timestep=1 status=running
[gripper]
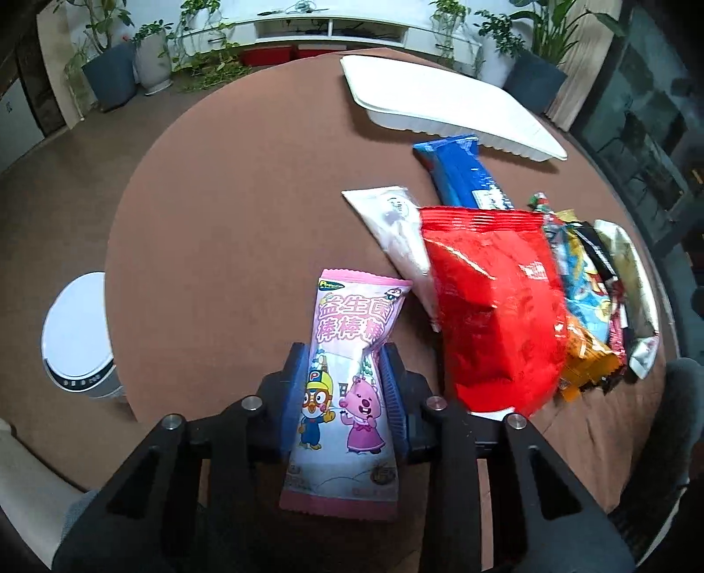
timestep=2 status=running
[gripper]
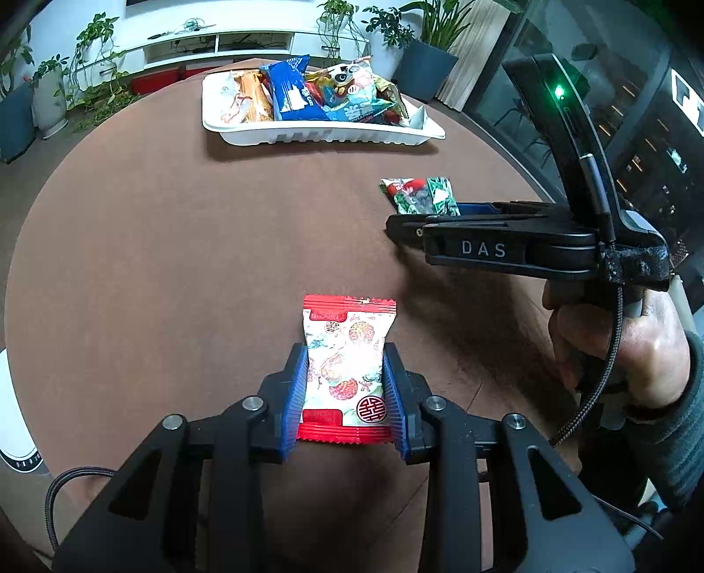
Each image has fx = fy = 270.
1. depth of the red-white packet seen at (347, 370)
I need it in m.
Its depth is about 0.12 m.
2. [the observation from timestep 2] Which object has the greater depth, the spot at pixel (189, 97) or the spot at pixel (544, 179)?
The farther one is the spot at pixel (544, 179).
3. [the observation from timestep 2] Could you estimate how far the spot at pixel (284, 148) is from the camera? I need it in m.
0.25 m, roughly.
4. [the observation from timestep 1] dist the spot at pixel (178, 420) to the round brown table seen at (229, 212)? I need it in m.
About 0.16 m, straight-line.
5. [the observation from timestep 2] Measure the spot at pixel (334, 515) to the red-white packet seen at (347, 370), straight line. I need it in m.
Roughly 0.08 m.
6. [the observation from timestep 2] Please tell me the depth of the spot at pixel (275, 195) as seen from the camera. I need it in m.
The camera is 0.21 m from the spot at pixel (275, 195).
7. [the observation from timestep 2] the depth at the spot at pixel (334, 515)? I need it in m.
Roughly 0.10 m from the viewpoint.
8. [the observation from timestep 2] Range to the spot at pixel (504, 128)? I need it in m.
2.13 m, roughly.
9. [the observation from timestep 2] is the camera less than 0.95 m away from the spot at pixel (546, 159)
no
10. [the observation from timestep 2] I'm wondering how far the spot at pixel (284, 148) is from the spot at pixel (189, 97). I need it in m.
Roughly 0.23 m in a straight line.
